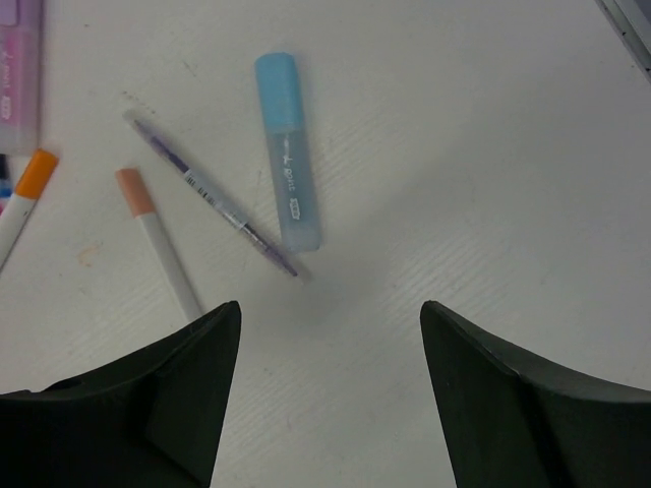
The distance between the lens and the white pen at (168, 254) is 257 mm.
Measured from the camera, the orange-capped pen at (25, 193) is 247 mm away.
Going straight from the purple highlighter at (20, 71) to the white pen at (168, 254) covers 139 mm.
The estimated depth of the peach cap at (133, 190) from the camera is 248 mm.
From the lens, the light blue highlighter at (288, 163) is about 252 mm away.
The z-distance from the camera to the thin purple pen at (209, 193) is 251 mm.
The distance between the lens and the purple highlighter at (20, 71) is 239 mm.
